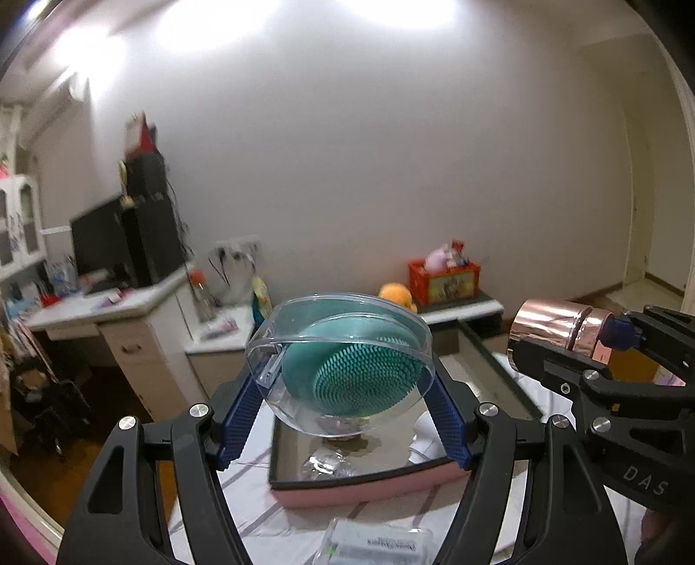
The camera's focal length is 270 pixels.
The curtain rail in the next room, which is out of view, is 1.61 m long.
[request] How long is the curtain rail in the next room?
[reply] 1.61 m long
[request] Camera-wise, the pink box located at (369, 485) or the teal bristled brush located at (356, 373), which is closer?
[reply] the teal bristled brush
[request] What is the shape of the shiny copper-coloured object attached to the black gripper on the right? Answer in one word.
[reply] Cylinder
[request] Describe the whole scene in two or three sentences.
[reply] A black gripper holds a clear plastic container and a teal object above a table in a room with a plain pale wall. An open box sits on the table, with a small crate of toys behind it. To the left are a white desk with a dark monitor and stacked black boxes, with an air conditioner high on the wall.
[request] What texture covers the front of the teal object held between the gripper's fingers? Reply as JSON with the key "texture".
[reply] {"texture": "small raised bumps or bristles"}
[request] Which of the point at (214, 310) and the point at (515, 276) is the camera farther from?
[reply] the point at (515, 276)
